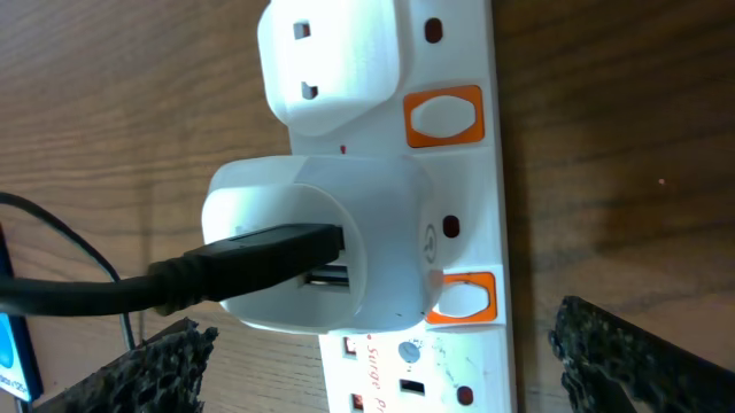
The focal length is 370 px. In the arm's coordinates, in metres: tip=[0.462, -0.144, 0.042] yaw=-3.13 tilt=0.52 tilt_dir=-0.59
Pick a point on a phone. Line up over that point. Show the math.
Phone: at (18, 367)
Where the gripper would land: (363, 341)
Gap right in the picture ≈ -0.349 m
Gap up in the picture ≈ -0.135 m
Picture right, in the arm's axes = (cos(yaw), sin(yaw)) = (cos(-3.13), sin(-3.13)) = (-1.000, -0.012)
Picture up, in the arm's axes = (-sin(yaw), cos(yaw)) = (0.012, -1.000)
Move = gap right * picture right + gap up * picture up = -0.349 * (-1.000, -0.012) + (-0.135) * (0.012, -1.000) = (0.347, 0.139) m
Target = tip + move = (0.462, -0.144) + (0.347, 0.139) = (0.809, -0.005) m
Length of the move = sqrt(0.347^2 + 0.139^2) = 0.374 m
Lined up already (within 0.02 m)? 0.374 >= 0.02, so no
